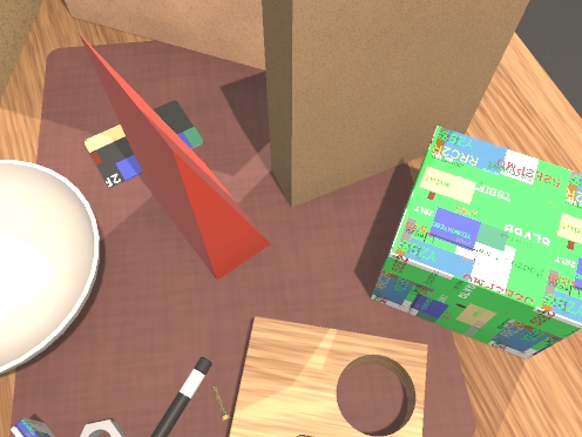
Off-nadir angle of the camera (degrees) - 28 deg
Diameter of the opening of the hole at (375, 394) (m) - 0.051m
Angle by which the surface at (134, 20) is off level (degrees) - 90 deg
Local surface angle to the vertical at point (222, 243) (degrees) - 0 deg
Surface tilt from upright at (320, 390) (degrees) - 90 deg
